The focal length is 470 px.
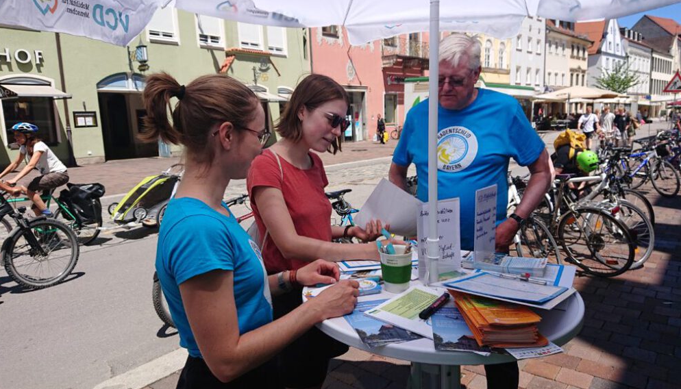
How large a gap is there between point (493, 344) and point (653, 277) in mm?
4369

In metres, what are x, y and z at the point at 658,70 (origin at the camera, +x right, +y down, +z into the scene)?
(48.67, -18.92, 72.41)

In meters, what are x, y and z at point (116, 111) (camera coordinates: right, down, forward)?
(-9.65, -3.56, 20.49)

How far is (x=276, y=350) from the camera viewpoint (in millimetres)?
1357

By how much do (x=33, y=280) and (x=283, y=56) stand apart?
62.7 ft

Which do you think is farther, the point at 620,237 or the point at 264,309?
the point at 620,237

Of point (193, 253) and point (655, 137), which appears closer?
point (193, 253)

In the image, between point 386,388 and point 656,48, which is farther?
point 656,48

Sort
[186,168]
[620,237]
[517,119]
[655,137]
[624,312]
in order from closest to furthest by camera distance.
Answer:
[186,168] → [517,119] → [624,312] → [620,237] → [655,137]

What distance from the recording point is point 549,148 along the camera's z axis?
20333 mm

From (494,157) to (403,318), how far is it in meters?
1.31

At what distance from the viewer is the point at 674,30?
78.8 metres

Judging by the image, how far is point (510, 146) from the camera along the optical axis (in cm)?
259

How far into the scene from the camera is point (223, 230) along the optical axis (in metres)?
1.26

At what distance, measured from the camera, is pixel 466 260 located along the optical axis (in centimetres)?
213

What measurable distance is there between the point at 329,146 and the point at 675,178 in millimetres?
9793

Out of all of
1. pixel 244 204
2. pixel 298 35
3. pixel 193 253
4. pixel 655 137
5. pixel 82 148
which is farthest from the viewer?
pixel 298 35

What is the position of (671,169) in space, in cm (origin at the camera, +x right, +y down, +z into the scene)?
(655, -49, 936)

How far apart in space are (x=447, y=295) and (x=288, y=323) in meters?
0.57

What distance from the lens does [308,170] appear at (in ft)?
7.11

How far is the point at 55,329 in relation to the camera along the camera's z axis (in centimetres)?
393

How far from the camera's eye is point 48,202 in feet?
23.4

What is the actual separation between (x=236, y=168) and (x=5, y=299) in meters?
4.58
